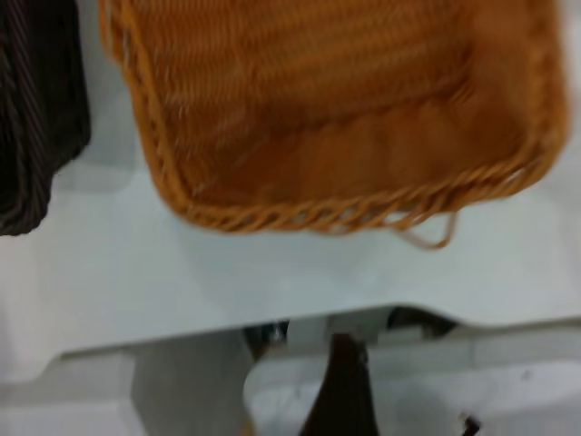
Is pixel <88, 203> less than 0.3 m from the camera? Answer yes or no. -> No
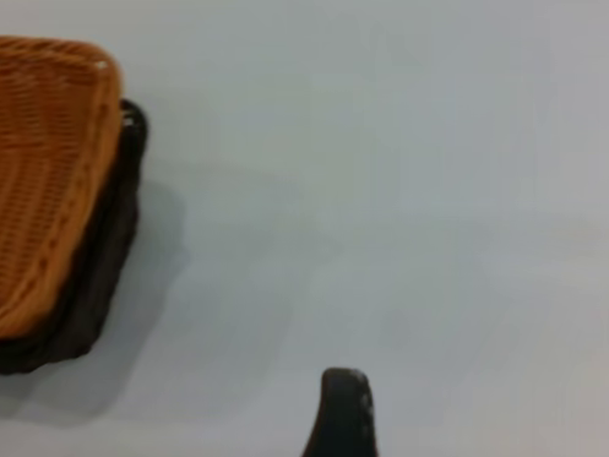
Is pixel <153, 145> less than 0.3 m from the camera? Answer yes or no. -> No
